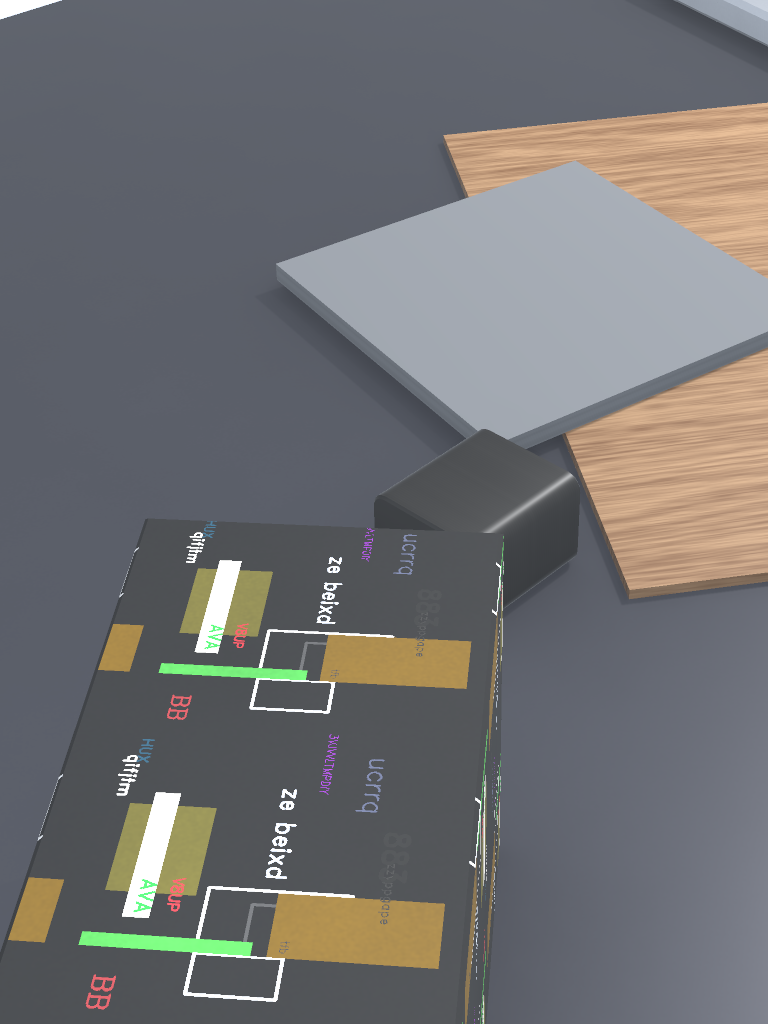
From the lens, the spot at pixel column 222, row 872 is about 24.8 centimetres away.
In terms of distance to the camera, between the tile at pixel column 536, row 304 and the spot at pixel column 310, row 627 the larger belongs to the tile at pixel column 536, row 304.
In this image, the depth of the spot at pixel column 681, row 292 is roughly 49.6 centimetres.
